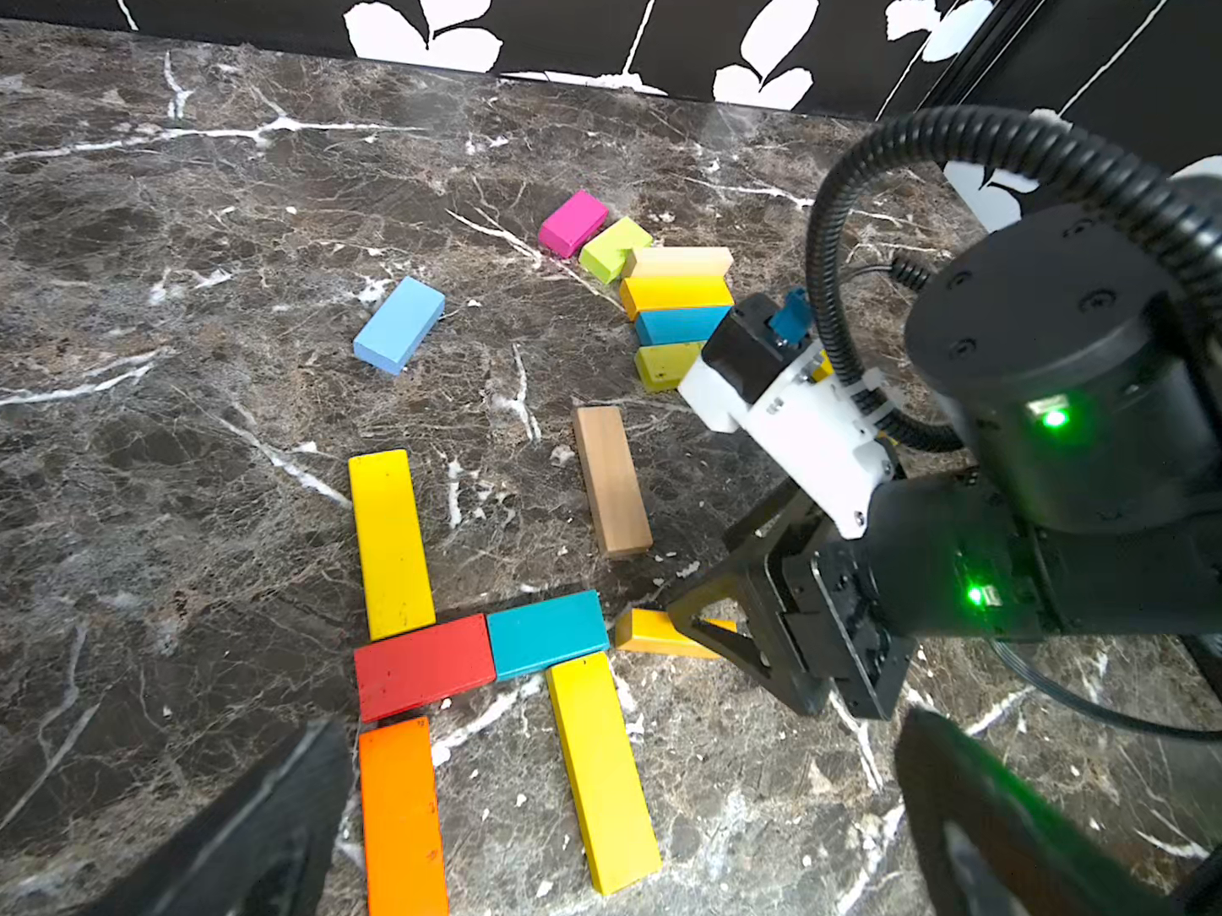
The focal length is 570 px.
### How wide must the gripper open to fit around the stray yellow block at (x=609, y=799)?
From the image, the width of the stray yellow block at (x=609, y=799) is estimated at 3.2 centimetres.

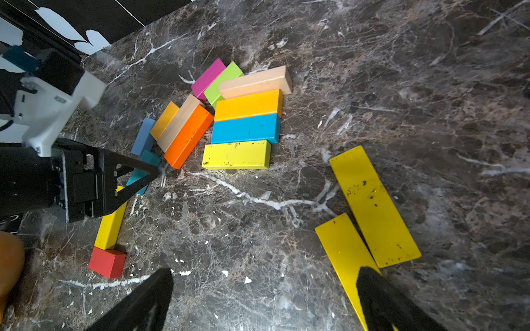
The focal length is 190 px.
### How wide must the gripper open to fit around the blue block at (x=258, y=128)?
From the image, the width of the blue block at (x=258, y=128) is estimated at 2.9 centimetres.

